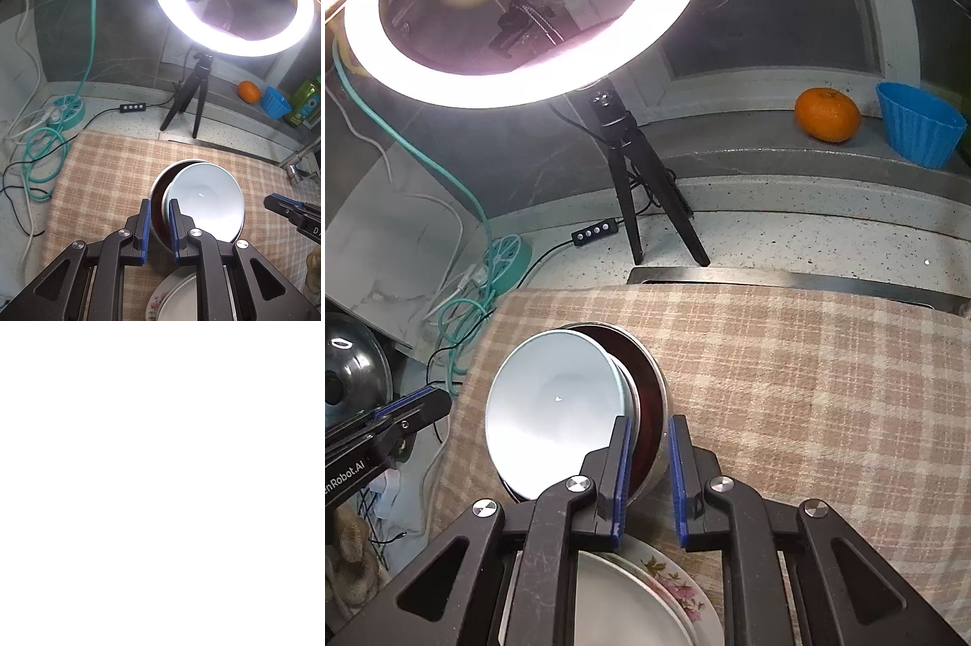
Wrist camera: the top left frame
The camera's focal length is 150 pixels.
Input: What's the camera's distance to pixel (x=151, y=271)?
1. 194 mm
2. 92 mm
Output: 1
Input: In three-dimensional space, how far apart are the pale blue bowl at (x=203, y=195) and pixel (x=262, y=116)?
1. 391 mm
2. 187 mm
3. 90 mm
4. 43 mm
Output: 1
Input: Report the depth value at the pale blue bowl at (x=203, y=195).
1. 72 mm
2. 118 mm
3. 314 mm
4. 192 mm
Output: 4
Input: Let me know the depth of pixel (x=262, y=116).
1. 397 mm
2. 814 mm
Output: 1
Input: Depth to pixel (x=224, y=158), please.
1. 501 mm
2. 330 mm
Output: 2
